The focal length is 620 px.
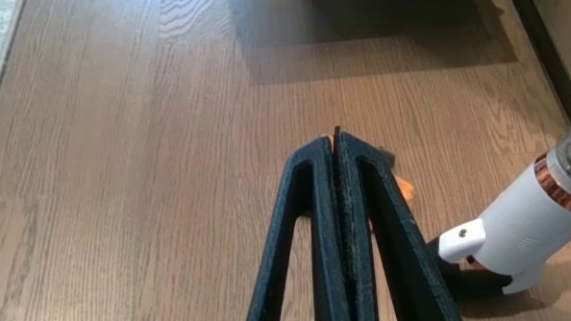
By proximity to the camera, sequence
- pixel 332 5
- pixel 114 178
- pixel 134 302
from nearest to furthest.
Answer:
pixel 134 302, pixel 114 178, pixel 332 5

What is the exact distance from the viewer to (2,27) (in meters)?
1.133

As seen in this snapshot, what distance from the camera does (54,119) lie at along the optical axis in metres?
0.987

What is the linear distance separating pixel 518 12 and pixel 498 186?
395 mm

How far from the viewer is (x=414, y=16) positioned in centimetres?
110.4

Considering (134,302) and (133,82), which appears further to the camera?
(133,82)

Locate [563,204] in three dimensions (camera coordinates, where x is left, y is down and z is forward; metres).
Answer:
(-0.266, 0.042, 0.592)

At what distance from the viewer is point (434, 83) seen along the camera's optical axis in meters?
0.999

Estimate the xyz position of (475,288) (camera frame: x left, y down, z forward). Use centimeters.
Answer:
(-21.9, 15.0, 71.6)

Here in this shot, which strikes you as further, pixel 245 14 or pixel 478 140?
pixel 245 14

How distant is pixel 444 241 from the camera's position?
26.90 inches

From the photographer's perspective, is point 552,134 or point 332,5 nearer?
point 552,134

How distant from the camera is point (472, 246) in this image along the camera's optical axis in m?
0.665

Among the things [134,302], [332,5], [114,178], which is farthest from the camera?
[332,5]

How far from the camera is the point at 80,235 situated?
84.8cm

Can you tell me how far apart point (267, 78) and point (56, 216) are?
397mm

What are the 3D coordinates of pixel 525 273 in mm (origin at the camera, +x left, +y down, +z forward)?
(-272, 129, 700)

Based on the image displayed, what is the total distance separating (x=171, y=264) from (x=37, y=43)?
0.544 m

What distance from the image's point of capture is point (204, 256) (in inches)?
32.15

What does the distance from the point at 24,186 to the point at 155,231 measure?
224 mm

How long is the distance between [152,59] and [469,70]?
53.5 centimetres

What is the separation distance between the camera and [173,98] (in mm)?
1004

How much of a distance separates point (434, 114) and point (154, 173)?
0.435 meters
